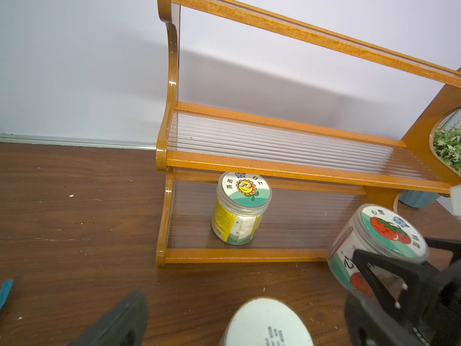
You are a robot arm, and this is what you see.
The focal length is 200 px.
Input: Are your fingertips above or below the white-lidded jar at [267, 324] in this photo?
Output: above
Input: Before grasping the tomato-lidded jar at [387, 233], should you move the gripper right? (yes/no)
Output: yes
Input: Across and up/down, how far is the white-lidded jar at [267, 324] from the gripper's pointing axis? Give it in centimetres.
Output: 2.2 centimetres right; 11.1 centimetres down
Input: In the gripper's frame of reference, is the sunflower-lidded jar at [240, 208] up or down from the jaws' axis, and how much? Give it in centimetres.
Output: 7.8 centimetres down
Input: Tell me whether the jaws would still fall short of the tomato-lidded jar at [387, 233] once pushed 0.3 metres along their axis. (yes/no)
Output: no
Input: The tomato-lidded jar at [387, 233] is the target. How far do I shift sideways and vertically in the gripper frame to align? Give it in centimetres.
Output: 18.0 centimetres right; 8.5 centimetres down
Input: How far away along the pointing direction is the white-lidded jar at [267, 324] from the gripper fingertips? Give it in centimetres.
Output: 5.0 centimetres
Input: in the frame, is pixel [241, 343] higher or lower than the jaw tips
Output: lower
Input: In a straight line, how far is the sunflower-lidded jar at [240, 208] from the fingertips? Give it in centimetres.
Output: 19.3 centimetres
